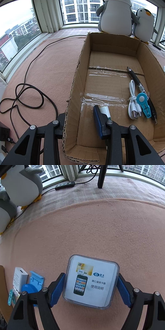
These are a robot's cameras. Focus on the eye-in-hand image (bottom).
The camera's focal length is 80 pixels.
Question: Estimate depth: the point at 31,277. In millimeters, please.
Answer: About 131mm from the camera.

Question: Tell me the distance between the point at 125,221 and the point at 31,277. In millimeters, please.
Answer: Roughly 226mm in a straight line.

Question: What's the z-distance of the point at 124,220 from the camera? In millimeters, please.
Answer: 135mm from the camera.

Question: Along the viewing direction, how far away is the point at 95,255? In millimeters, please.
Answer: It's 126mm away.

Question: Work out how far the point at 139,222 is from the camera's viewpoint. In millimeters, please.
Answer: 129mm, roughly.

